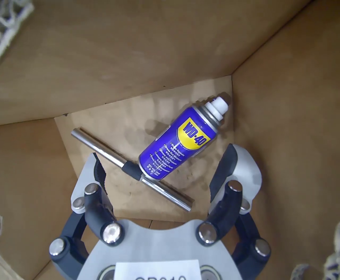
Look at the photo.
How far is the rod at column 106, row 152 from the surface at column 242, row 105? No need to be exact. 194mm
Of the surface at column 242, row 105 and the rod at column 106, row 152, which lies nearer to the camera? the surface at column 242, row 105
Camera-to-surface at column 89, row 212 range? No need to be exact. 68mm
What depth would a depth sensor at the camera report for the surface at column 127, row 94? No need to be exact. 154mm
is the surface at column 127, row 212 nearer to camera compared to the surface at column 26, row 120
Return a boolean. false
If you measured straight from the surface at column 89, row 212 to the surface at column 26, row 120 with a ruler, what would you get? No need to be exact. 209mm
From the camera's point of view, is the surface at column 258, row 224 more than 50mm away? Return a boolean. true
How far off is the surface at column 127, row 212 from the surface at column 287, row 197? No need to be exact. 254mm
